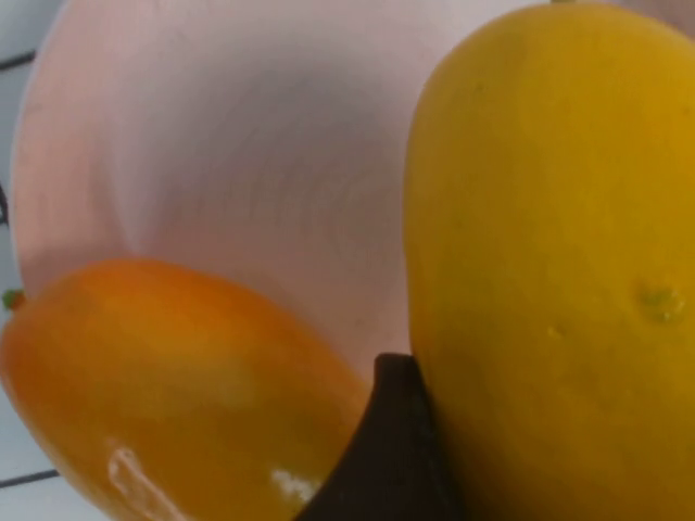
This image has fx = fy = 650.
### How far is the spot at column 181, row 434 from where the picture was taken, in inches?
I'd estimate 5.1in.

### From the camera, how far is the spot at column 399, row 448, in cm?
It's roughly 8.4cm from the lens.

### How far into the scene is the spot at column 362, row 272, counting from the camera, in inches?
I'd estimate 7.2in.

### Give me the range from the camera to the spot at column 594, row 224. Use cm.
The camera is 8.1cm from the spot at column 594, row 224.

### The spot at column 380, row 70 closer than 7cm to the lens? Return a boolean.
false

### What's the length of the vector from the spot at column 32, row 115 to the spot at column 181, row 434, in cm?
I'd say 9.3cm.

